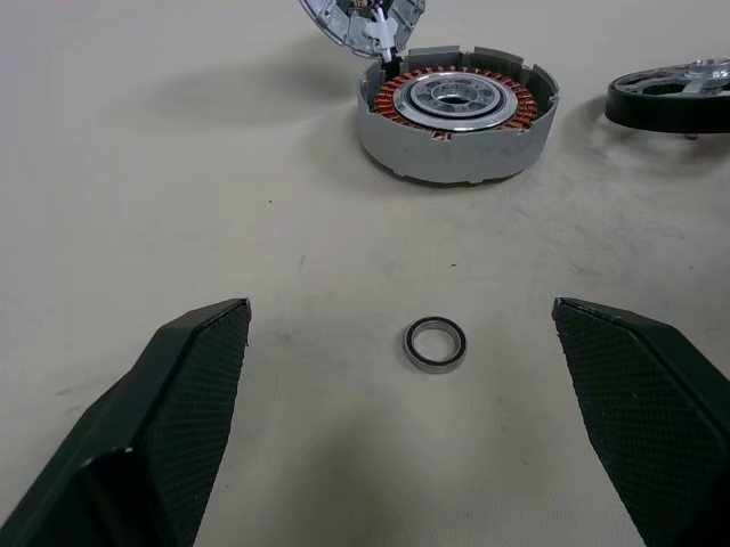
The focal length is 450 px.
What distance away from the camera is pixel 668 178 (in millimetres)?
203

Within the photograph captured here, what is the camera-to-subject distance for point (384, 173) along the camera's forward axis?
0.212m

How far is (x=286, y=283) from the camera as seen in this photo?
16.6 cm

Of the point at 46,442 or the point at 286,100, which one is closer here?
the point at 46,442

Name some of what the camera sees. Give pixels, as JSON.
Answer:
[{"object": "small ring", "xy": [435, 343]}]

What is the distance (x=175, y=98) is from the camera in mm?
267

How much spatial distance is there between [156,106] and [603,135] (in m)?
0.249

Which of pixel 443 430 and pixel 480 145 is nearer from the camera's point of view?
pixel 443 430

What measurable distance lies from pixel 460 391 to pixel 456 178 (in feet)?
0.325

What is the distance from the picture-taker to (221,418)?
83 millimetres

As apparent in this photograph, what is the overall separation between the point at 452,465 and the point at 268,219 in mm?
122

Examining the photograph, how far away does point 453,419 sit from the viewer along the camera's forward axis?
0.129 metres

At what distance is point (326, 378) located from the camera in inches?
5.50

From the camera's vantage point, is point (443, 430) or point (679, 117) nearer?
point (443, 430)

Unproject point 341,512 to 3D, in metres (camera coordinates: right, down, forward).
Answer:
(-0.006, 0.061, 0.114)

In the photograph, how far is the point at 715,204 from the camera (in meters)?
0.189

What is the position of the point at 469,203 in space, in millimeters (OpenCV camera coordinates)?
(45, -31, 196)

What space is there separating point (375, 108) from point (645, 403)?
0.178 meters
